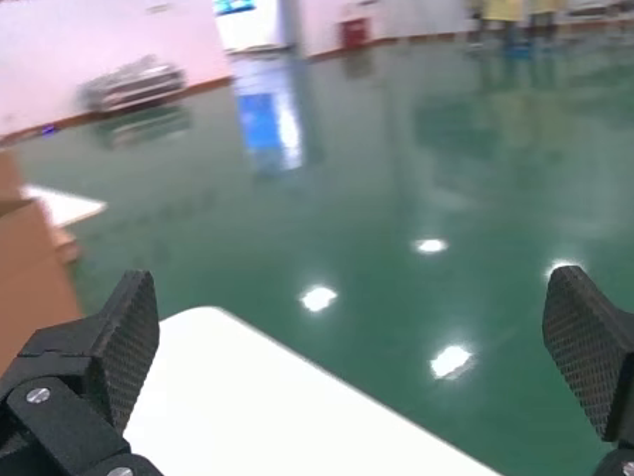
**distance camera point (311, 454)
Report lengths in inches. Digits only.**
25.3

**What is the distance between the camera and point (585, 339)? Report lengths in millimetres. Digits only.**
128

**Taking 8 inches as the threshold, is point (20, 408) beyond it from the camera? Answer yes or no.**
No

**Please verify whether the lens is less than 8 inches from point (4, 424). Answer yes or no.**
Yes

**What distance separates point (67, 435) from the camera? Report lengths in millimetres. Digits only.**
89

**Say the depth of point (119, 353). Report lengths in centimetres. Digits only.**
12.4

